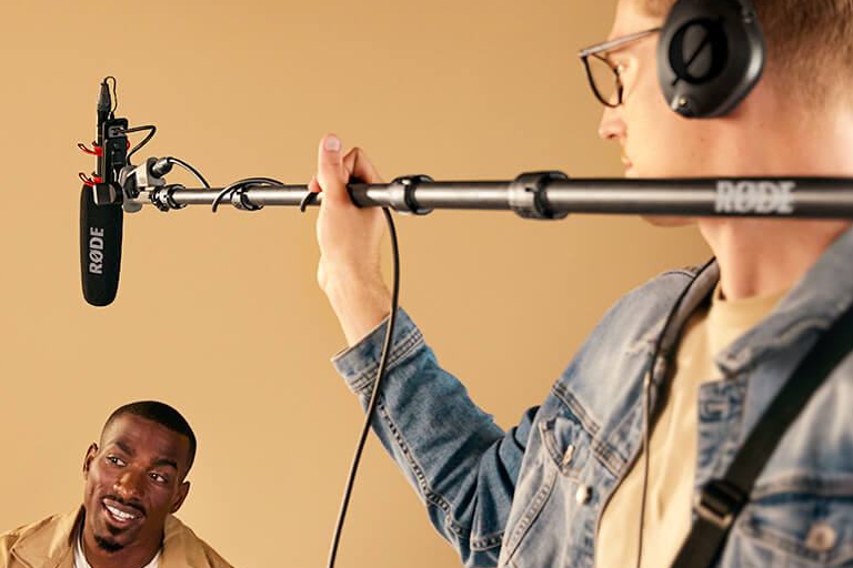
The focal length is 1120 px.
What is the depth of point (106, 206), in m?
1.561
